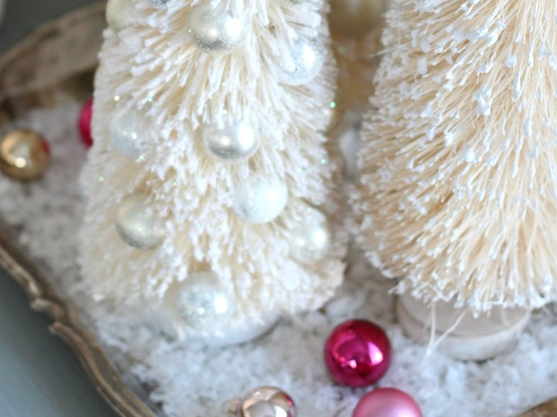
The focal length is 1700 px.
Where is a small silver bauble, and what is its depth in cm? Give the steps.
Position in the image: (204, 305)
Edge pixels: (194, 273), (214, 336)
Span in the image = √((214 - 194)² + (336 - 273)²) = 66 px
Physical span ≈ 2.3 cm
Depth = focal length × physical span / span in the image = 1700 × 2.3 / 66 = 59.2 cm
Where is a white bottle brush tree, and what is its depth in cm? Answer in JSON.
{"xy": [219, 60], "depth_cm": 56.4}
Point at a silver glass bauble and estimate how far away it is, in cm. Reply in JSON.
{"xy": [357, 7], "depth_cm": 63.3}
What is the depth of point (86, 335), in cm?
63.2
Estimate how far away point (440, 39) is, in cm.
55.4
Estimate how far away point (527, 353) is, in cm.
63.4
